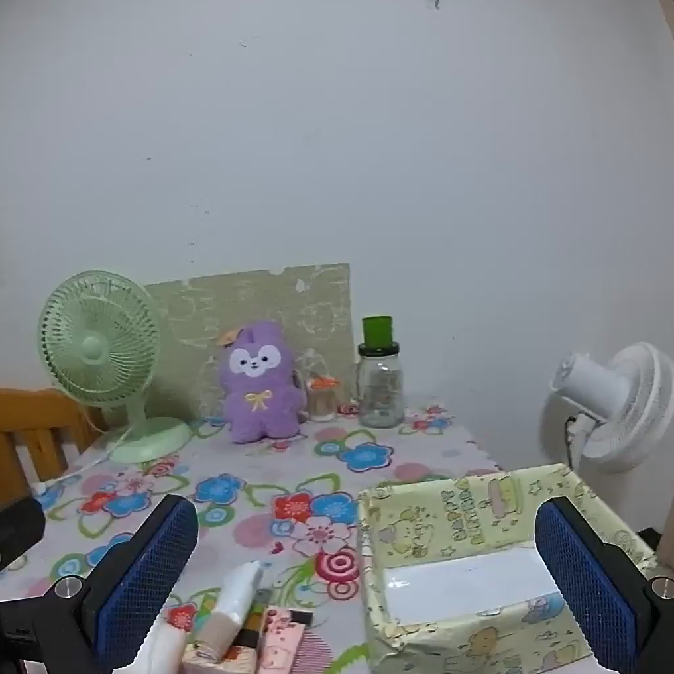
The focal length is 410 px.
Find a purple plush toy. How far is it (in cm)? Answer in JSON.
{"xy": [263, 399], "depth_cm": 67.0}
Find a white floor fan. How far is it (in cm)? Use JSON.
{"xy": [624, 399], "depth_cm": 70.5}
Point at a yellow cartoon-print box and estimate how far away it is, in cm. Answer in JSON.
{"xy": [443, 519], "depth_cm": 34.1}
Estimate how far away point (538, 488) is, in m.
0.344
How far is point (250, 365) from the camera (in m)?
0.689
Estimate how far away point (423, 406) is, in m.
0.789
